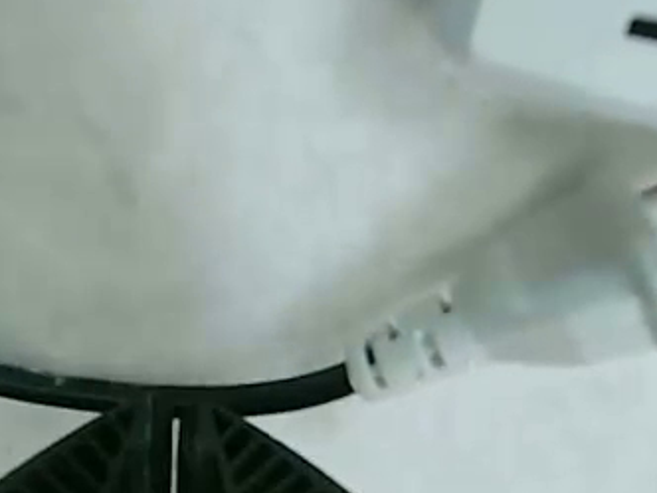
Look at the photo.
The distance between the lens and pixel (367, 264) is 12.7 centimetres.
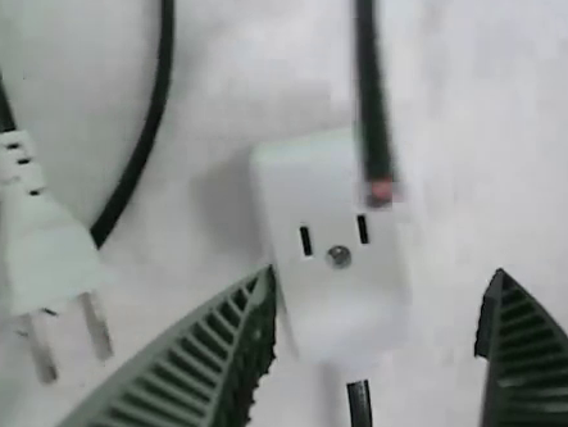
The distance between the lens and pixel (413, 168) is 13.9 centimetres.
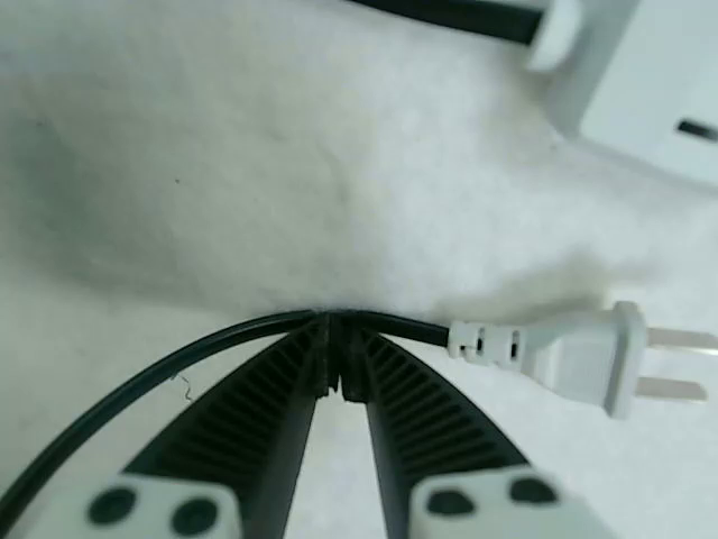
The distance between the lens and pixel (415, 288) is 14.3 centimetres.
